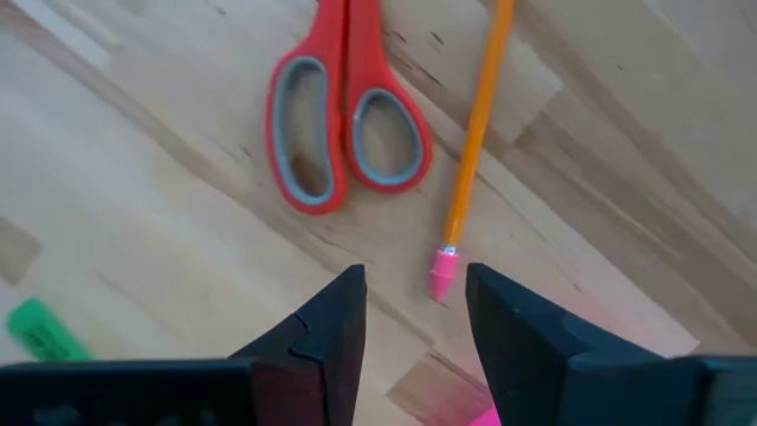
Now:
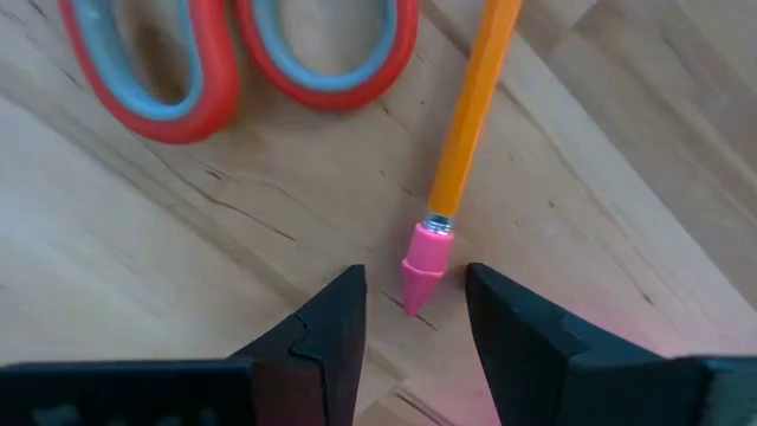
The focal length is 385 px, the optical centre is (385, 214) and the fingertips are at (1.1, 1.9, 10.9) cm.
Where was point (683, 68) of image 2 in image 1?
[573, 160]
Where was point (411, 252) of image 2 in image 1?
[435, 265]
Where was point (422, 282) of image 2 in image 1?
[442, 282]
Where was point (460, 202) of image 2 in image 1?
[461, 236]
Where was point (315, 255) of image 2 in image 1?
[383, 270]
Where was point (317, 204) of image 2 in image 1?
[384, 242]
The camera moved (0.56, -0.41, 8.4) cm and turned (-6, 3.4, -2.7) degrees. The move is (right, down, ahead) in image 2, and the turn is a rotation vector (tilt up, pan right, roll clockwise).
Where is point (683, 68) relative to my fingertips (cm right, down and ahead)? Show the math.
Same point in image 1: (573, 160)
Lens distortion: small
Without the rotation = (573, 160) rotated by (6, -3.4, 2.7) degrees = (552, 129)
Disparity in x = 552 - 683 = -131 px
Pixels from centre = 552 - 385 = 167 px
Depth = (focal length × move right - pixels from centre × move ahead) / disparity = (385 × 0.56 - 167 × 8.4) / (-131) = (215.6 - 1402.8) / (-131) = -1187.2 / (-131) = 9.1 cm
Right of the camera ≈ 7.2 cm
Down from the camera ≈ -3.5 cm
Offset = (right, down, depth) - fingertips = (7.2, -3.5, 9.1) - (1.1, 1.9, 10.9) = (6.1, -5.4, -1.8) cm
Between the fingers? no
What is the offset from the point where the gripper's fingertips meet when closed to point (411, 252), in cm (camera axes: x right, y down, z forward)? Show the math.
Same point in image 1: (435, 265)
Lens distortion: small
Without the rotation = (435, 265) rotated by (6, -3.4, 2.7) degrees = (410, 226)
Disparity in y = 226 - 252 = -26 px
Pixels from centre = 226 - 214 = 12 px
Depth = (focal length × move down - pixels from centre × move ahead) / disparity = (385 × (-0.41) - 12 × 8.4) / (-26) = (-157.85 - 100.8) / (-26) = -258.65 / (-26) = 9.9 cm
Right of the camera = (x - centre x) × depth / focal length = (411 - 385) × 9.9 / 385 = 0.7 cm
Down from the camera = (y - centre y) × depth / focal length = (252 - 214) × 9.9 / 385 = 1.0 cm
Offset = (right, down, depth) - fingertips = (0.7, 1.0, 9.9) - (1.1, 1.9, 10.9) = (-0.4, -0.9, -1.0) cm
Between the fingers? maybe
